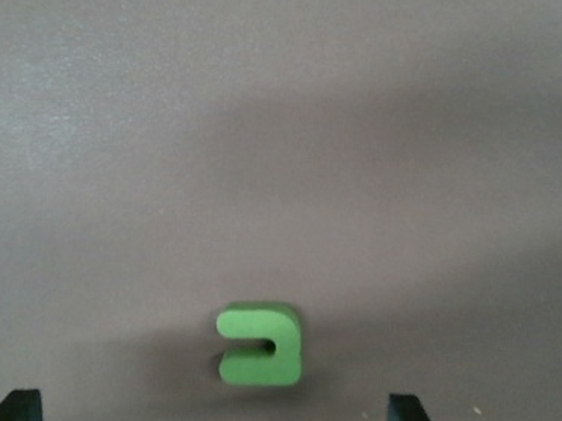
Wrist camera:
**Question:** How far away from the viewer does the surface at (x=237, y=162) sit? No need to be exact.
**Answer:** ~17 centimeters

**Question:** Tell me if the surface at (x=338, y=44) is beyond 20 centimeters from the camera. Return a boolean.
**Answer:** false

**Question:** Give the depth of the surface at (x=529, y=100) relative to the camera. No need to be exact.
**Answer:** ~16 centimeters

